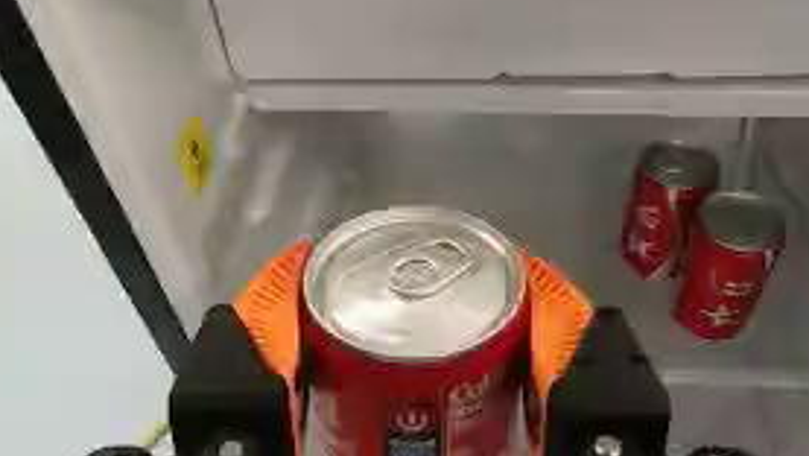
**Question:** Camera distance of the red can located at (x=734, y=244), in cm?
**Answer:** 44.4

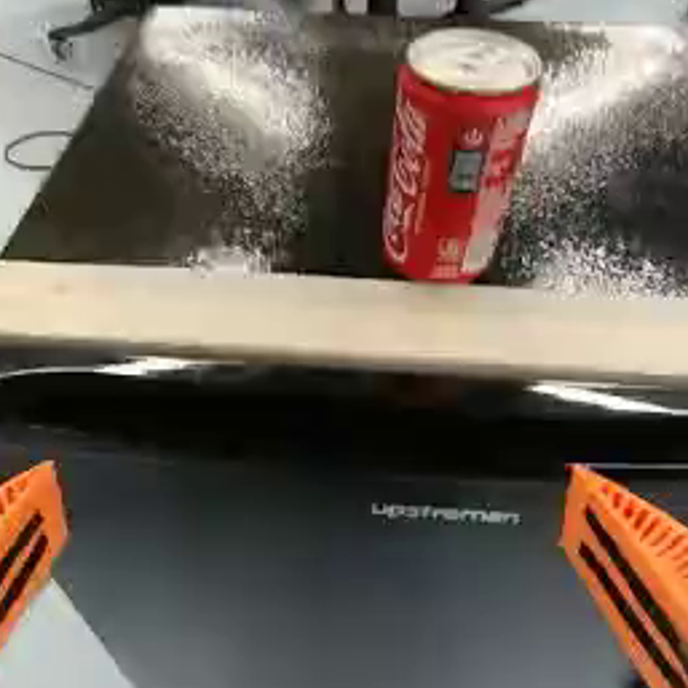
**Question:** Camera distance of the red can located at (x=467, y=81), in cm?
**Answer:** 25.1

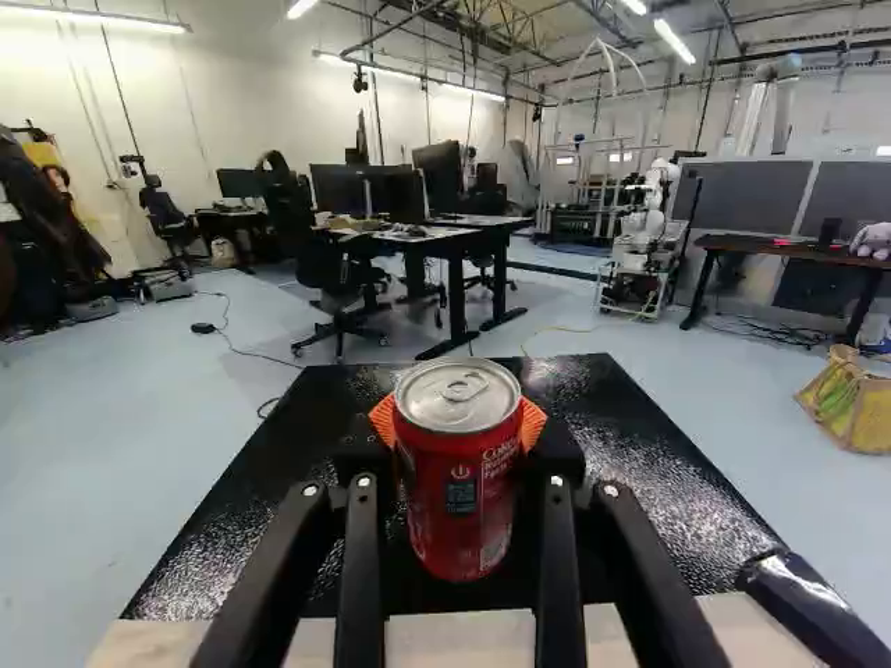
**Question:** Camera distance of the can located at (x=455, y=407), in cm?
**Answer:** 14.0

